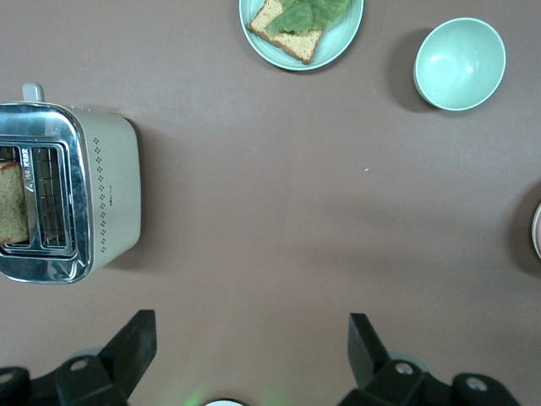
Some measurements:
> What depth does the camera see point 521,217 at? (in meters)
0.586 m
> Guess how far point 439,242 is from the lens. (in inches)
23.7 in
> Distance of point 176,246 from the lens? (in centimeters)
62.6 cm
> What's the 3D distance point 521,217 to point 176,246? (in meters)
0.638 m
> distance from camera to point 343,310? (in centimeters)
63.3 cm
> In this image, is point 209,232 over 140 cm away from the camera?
nope
